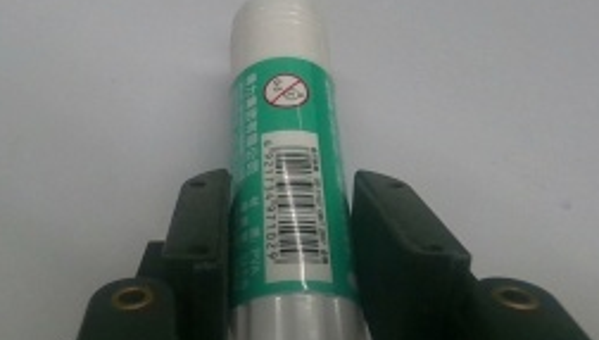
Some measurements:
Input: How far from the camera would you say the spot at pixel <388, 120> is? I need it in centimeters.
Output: 15.5
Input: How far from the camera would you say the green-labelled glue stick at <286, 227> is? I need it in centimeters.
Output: 8.1
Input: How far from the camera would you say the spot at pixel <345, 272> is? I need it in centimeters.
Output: 8.1
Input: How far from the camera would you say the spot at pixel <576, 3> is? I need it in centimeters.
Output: 21.1
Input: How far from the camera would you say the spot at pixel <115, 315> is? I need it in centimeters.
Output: 5.9
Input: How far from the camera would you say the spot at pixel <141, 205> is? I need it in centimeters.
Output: 12.1
